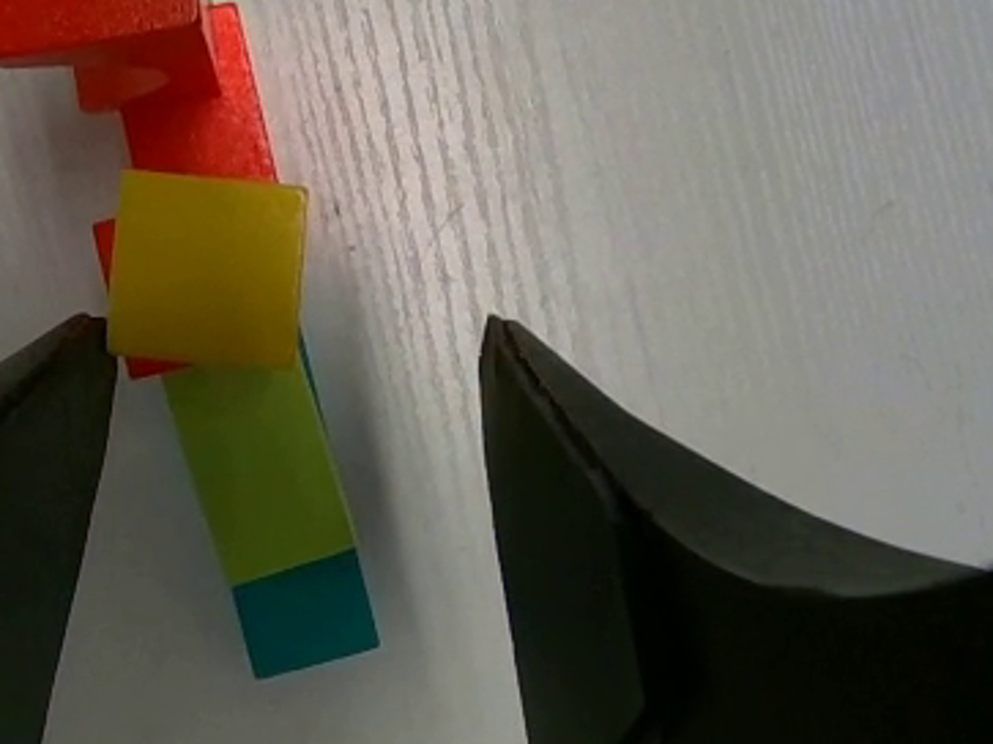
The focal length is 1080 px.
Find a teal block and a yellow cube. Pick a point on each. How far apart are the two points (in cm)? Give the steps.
Teal block: at (305, 611), depth ≈ 20.4 cm
Yellow cube: at (209, 272), depth ≈ 14.2 cm
Offset across the image ≈ 6.8 cm
Depth offset = 20.4 - 14.2 = 6.2 cm
Total distance = √(offset across the image² + depth offset²) = √(6.8² + 6.2²) = 9.2 cm
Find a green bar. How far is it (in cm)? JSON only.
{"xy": [261, 471], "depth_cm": 19.0}
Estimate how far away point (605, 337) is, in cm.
22.1
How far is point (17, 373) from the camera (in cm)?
11.9
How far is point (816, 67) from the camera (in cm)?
22.3
